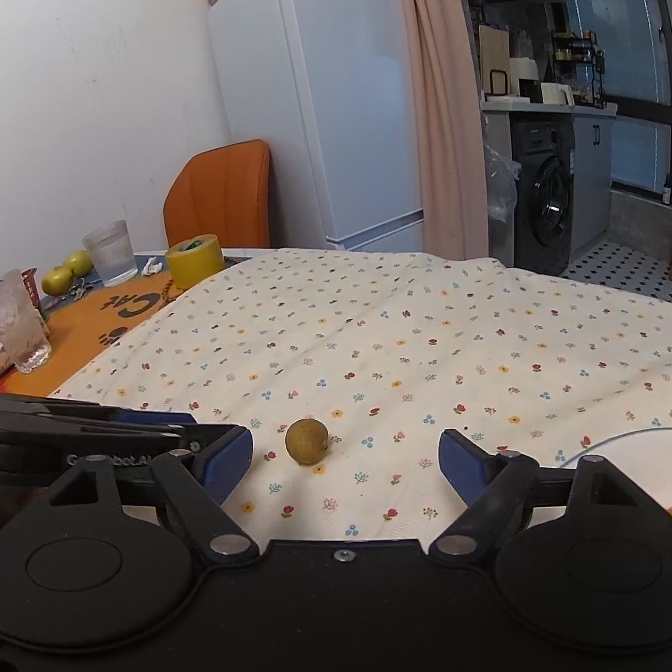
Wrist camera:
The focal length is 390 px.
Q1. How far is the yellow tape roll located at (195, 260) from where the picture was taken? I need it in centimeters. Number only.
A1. 48.0

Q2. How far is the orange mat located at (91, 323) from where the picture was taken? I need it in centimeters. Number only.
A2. 47.1

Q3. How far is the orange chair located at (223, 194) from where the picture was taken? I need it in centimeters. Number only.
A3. 107.5

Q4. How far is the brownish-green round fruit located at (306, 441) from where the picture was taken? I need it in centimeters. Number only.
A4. 21.7

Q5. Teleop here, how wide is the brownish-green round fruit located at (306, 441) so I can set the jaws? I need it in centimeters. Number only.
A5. 2.6

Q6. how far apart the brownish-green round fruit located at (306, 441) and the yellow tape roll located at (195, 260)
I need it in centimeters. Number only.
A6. 35.8

